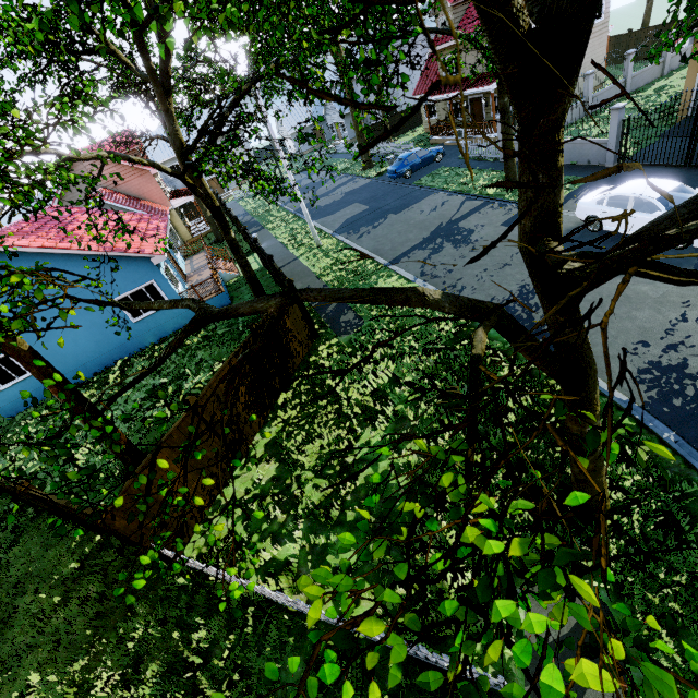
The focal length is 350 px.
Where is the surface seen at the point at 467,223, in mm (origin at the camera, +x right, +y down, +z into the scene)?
(5796, -6170, 17094)

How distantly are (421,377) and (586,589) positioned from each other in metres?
8.88

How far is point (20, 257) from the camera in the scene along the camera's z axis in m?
14.3

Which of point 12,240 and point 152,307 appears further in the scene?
point 12,240

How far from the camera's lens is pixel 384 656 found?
6.28 feet

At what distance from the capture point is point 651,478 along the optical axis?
6539 millimetres

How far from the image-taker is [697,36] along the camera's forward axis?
153 inches

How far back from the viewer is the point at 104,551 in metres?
9.15

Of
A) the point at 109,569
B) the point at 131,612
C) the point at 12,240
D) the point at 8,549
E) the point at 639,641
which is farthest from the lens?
the point at 12,240

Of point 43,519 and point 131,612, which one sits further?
point 43,519

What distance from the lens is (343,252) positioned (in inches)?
761

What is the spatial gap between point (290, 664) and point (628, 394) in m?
8.87

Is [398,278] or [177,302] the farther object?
[398,278]

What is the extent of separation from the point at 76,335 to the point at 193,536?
1306cm

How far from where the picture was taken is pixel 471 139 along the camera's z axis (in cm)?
2639

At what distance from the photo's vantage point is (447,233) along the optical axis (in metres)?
16.9

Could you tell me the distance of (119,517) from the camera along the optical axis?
696 cm

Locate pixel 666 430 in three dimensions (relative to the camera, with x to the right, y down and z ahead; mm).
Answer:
(6433, 1644, 7062)

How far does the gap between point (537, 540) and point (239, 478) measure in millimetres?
9154

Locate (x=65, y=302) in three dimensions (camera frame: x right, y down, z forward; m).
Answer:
(-12.72, -2.08, 15.69)

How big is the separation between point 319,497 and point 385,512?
162cm

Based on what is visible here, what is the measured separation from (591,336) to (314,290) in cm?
884

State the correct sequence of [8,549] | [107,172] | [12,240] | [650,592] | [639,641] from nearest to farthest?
[639,641], [650,592], [8,549], [12,240], [107,172]
